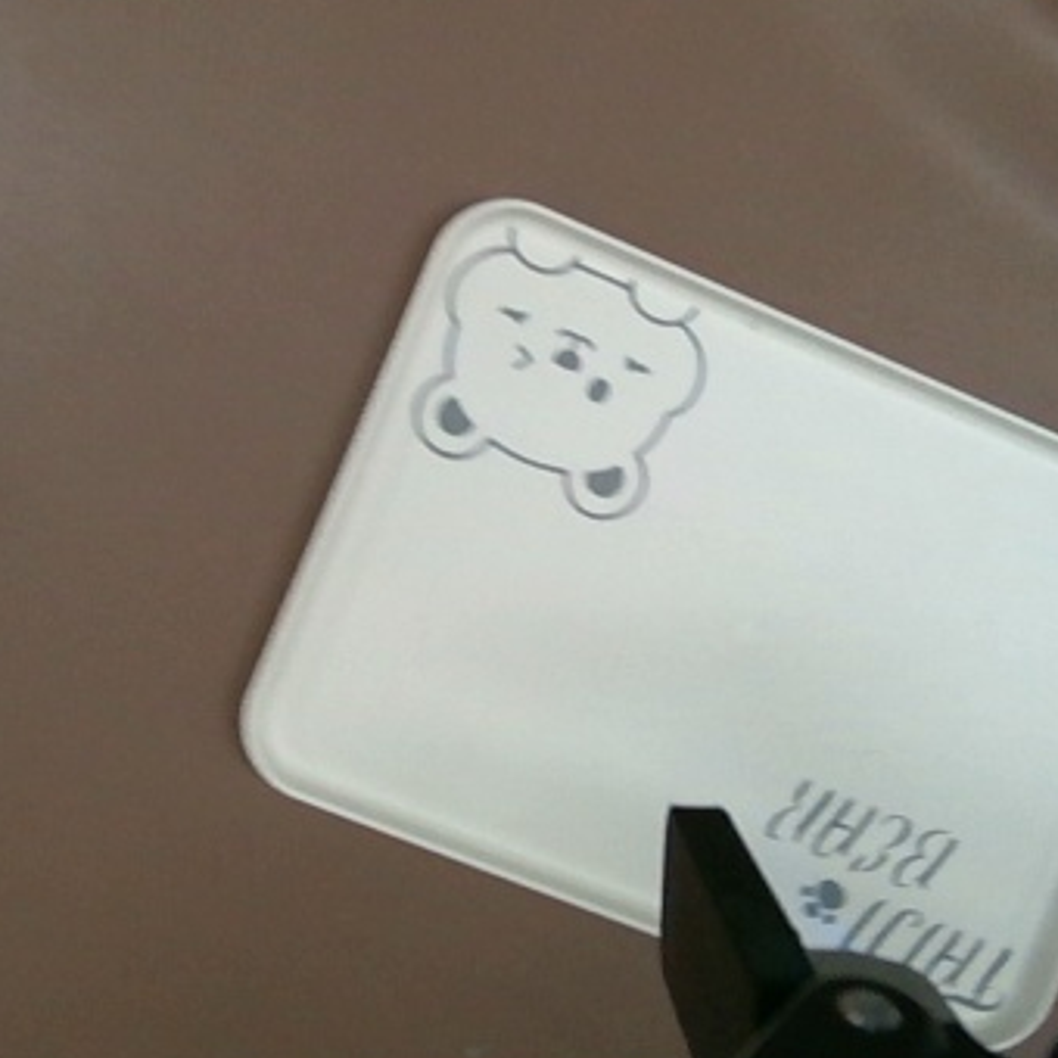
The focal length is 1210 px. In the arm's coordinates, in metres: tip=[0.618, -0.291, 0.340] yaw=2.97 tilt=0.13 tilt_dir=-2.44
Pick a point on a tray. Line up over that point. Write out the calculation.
Tray: at (658, 549)
Where the gripper would land: (294, 573)
Error right in the picture ≈ 0.157 m
Error up in the picture ≈ 0.007 m
Picture right, in the arm's axes = (cos(yaw), sin(yaw)) = (cos(2.97), sin(2.97)) = (-0.985, 0.171)
Picture up, in the arm's axes = (-sin(yaw), cos(yaw)) = (-0.171, -0.985)
Move = error right × picture right + error up × picture up = 0.157 × (-0.985, 0.171) + 0.007 × (-0.171, -0.985) = (-0.156, 0.020) m
Target = tip + move = (0.618, -0.291) + (-0.156, 0.020) = (0.462, -0.271) m
Distance to move = √((-0.156)² + 0.020²) = 0.157 m
Already lined up (within 0.02 m)? 0.157 ≥ 0.02, so no
